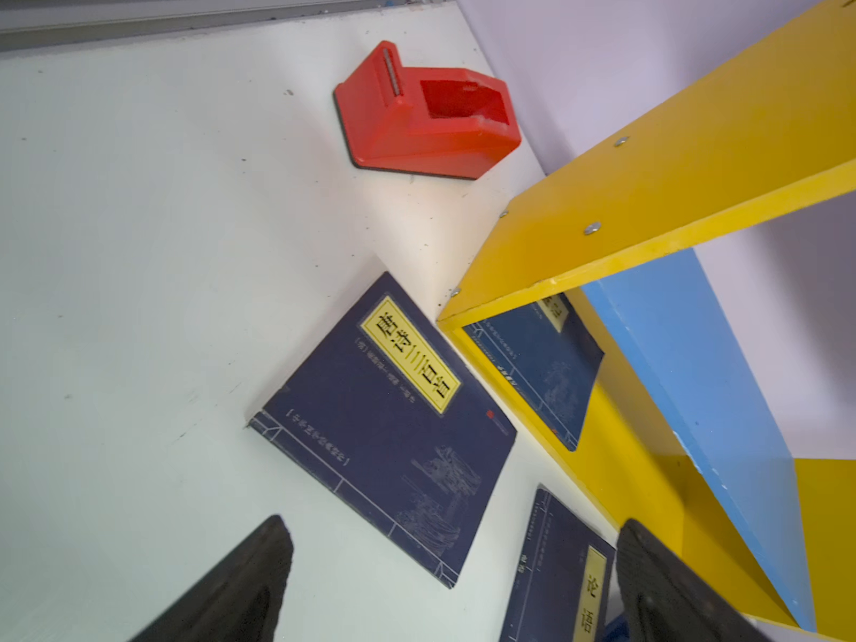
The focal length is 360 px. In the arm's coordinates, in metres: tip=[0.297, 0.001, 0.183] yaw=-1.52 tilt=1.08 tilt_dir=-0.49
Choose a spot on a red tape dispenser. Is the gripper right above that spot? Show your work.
Red tape dispenser: at (423, 119)
Spot straight below the gripper: (250, 506)
Gap right in the image ≈ 0.049 m
Gap up in the image ≈ 0.256 m
Image right, in the arm's axes = (cos(yaw), sin(yaw)) = (cos(-1.52), sin(-1.52)) = (0.051, -0.999)
Image up, in the arm's axes = (-sin(yaw), cos(yaw)) = (0.999, 0.051)
Move = gap right × image right + gap up × image up = 0.049 × (0.051, -0.999) + 0.256 × (0.999, 0.051) = (0.258, -0.036) m
New position = tip + move = (0.297, 0.001) + (0.258, -0.036) = (0.555, -0.035) m
Length of the move = √(0.258² + (-0.036)²) = 0.260 m
Lined up (within 0.02 m)? 0.260 ≥ 0.02, so no
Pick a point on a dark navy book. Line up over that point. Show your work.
Dark navy book: at (380, 415)
Spot straight below the gripper: (250, 506)
Gap right in the image ≈ 0.074 m
Gap up in the image ≈ 0.054 m
Image right, in the arm's axes = (cos(yaw), sin(yaw)) = (cos(-1.52), sin(-1.52)) = (0.051, -0.999)
Image up, in the arm's axes = (-sin(yaw), cos(yaw)) = (0.999, 0.051)
Move = gap right × image right + gap up × image up = 0.074 × (0.051, -0.999) + 0.054 × (0.999, 0.051) = (0.058, -0.071) m
New position = tip + move = (0.297, 0.001) + (0.058, -0.071) = (0.355, -0.070) m
Length of the move = √(0.058² + (-0.071)²) = 0.092 m
Already lined up (within 0.02 m)? 0.092 ≥ 0.02, so no
